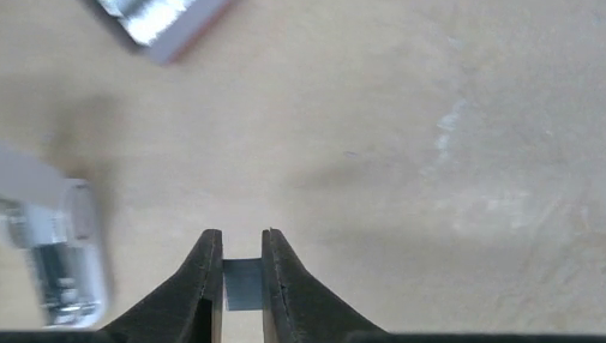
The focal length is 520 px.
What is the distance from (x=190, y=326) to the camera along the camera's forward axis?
78 millimetres

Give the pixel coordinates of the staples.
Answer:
(245,286)

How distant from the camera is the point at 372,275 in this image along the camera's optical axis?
0.21m

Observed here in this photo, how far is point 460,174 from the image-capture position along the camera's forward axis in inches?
7.86

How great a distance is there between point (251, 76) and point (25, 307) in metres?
0.14

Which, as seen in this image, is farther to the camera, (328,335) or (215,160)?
(215,160)

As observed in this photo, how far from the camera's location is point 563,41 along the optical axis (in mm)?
188

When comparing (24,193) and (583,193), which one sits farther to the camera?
(583,193)

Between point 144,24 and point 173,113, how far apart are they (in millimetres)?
33

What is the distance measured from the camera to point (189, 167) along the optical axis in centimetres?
19.7

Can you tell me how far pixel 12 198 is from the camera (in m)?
0.15

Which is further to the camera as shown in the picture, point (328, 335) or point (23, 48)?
point (23, 48)

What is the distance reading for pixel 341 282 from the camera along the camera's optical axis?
211 millimetres

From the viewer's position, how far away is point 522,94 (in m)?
0.19

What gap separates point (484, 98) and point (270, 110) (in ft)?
0.25

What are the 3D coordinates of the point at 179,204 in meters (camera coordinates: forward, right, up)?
(0.201, -0.049, -0.013)

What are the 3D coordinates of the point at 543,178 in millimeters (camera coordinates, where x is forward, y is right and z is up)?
(201, 87, -3)

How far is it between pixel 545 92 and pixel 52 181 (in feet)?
0.57
